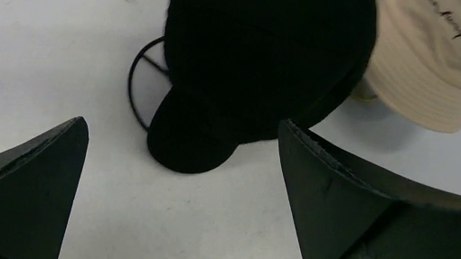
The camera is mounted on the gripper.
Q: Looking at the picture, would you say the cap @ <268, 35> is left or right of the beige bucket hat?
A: Left.
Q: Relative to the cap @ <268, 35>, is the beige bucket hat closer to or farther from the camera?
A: Farther.
